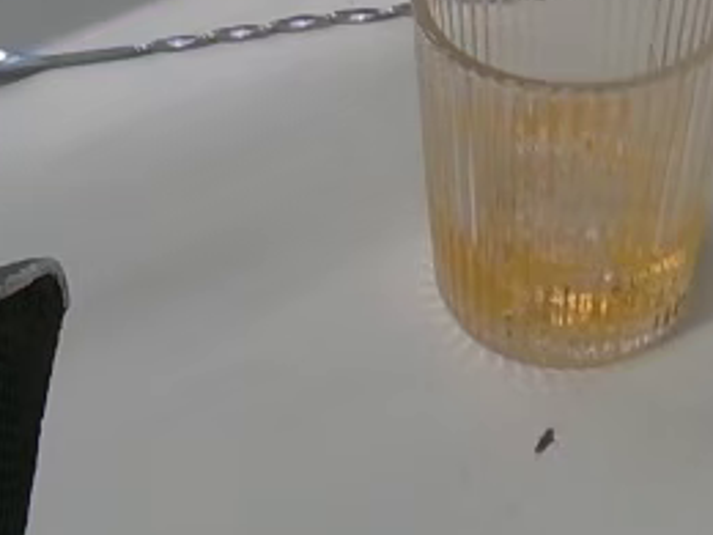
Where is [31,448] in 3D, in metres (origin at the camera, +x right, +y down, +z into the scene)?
(-0.028, 0.015, 0.092)

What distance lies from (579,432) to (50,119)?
0.639 feet

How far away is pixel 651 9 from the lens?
0.248 metres

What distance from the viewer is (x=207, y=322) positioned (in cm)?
28.9

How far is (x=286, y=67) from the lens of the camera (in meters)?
0.351

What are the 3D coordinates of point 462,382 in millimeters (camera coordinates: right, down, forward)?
(26, 28, 271)

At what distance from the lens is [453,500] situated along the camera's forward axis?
25.1 centimetres

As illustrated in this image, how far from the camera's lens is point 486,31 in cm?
25.6

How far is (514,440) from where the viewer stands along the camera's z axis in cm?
26.0

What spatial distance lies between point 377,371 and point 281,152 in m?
0.084

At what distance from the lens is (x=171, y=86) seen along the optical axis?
0.350m

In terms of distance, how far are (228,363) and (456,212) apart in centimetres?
7.3

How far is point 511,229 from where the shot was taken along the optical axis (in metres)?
0.242

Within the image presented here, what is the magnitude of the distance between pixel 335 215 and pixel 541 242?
0.274 feet

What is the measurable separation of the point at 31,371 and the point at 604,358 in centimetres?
20.1

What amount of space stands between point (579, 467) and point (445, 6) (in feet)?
0.361

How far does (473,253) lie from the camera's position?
0.842 feet

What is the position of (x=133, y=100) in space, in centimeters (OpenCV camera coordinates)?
(-7.3, -5.5, 34.8)
